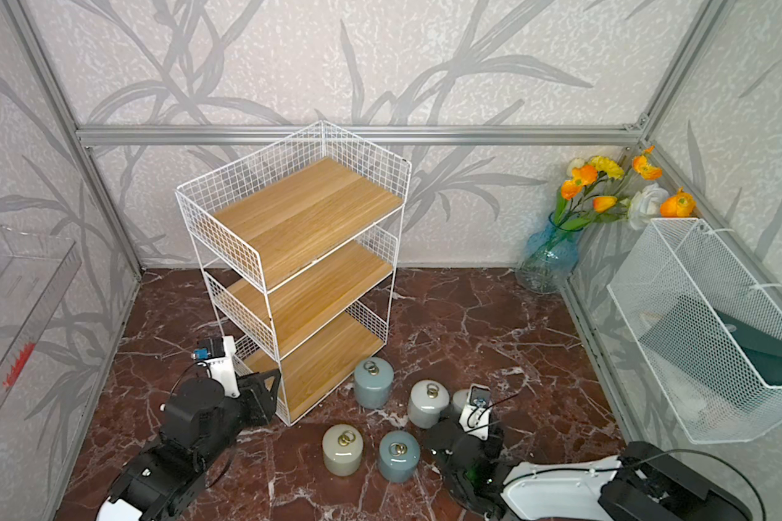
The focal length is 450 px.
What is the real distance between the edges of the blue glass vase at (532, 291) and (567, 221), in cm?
19.9
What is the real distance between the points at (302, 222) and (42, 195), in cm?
55.5
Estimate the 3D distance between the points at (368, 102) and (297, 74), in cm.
15.3
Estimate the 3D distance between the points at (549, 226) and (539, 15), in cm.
44.7
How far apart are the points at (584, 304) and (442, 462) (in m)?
0.750
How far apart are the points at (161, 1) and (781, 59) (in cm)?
100.3
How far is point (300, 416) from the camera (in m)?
0.949
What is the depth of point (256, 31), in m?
0.833
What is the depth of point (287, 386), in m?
0.992
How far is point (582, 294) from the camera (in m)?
1.226
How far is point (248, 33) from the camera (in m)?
0.834
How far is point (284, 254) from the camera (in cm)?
67.5
